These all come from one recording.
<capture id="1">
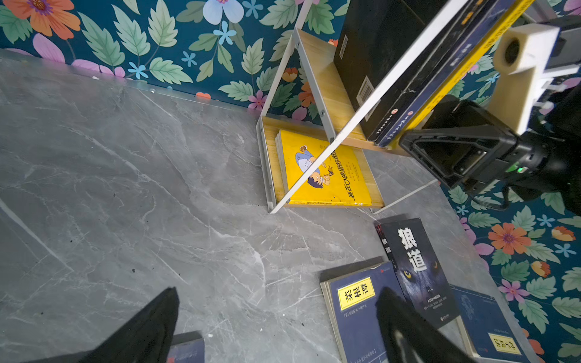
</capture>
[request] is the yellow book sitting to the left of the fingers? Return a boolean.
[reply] False
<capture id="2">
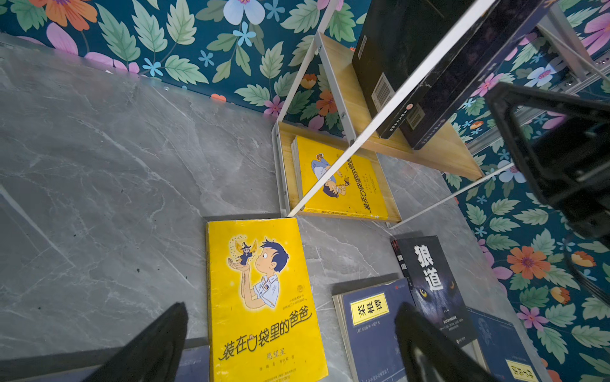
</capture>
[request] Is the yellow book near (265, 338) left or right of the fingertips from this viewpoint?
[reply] Left
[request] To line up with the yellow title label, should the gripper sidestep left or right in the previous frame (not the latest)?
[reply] Right
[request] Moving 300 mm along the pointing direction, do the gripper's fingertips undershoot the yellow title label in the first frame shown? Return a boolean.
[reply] False
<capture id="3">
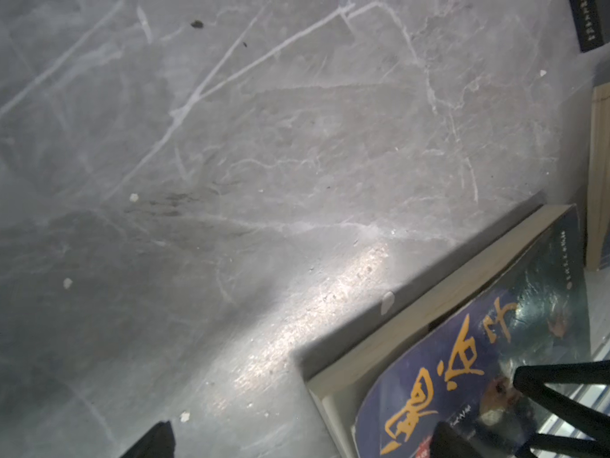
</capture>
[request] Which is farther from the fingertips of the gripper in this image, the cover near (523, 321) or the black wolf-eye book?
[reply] The black wolf-eye book
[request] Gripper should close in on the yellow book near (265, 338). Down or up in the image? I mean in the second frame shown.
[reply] Down
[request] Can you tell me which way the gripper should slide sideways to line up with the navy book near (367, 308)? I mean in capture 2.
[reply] Right
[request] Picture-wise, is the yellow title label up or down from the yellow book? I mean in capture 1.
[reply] Down
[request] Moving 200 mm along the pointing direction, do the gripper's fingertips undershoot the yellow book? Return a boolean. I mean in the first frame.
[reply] True
